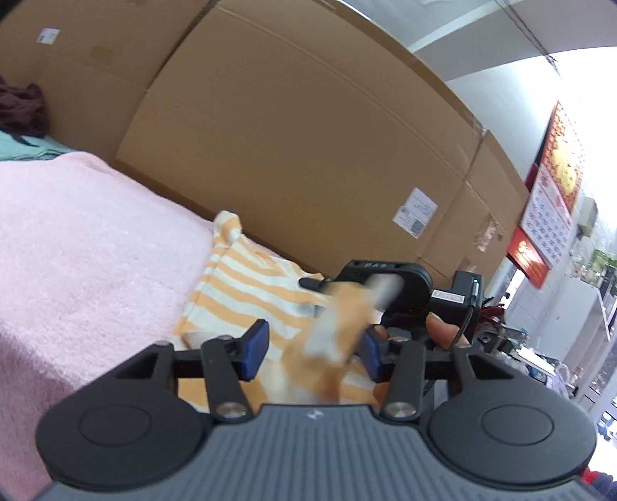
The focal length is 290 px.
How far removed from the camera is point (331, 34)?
45.3 cm

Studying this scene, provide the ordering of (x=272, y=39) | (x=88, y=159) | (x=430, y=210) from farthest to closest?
1. (x=430, y=210)
2. (x=272, y=39)
3. (x=88, y=159)

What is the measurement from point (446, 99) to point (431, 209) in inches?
10.53

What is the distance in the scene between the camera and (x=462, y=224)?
641 millimetres

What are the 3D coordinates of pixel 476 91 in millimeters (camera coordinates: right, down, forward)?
(942, -963, 1291)

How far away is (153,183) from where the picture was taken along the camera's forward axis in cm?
47.0

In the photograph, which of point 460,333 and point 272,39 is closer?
point 460,333

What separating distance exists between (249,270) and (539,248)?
3.134 ft

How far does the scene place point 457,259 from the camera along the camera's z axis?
26.52 inches

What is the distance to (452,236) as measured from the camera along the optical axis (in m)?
0.642

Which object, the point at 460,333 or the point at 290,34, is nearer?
the point at 460,333

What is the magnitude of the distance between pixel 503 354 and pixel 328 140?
0.668 m

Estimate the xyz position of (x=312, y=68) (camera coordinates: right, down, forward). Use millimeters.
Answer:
(-8, -358, 465)

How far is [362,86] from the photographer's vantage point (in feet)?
1.625

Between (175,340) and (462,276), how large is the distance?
0.258m

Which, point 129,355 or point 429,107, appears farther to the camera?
point 429,107

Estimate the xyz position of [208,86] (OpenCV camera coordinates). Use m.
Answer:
(-0.197, -0.310, 0.434)

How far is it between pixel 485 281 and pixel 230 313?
0.774 meters

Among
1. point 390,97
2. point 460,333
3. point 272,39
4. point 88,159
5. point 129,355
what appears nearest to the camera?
point 129,355

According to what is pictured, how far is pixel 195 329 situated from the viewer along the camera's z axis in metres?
0.180

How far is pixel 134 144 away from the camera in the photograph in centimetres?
43.5

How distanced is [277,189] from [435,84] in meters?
0.433

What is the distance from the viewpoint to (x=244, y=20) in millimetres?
407
